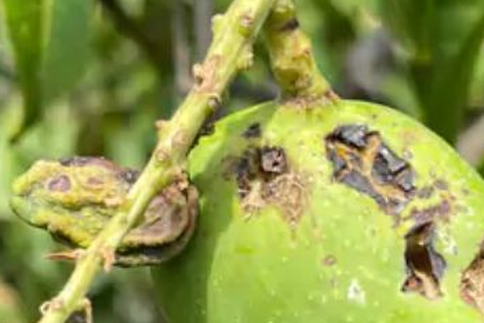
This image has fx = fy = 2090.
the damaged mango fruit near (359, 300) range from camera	0.39 m
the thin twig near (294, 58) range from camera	0.41 m
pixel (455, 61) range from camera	0.47 m
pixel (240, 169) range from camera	0.41 m
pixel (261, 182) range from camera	0.40 m
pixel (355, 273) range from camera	0.39 m
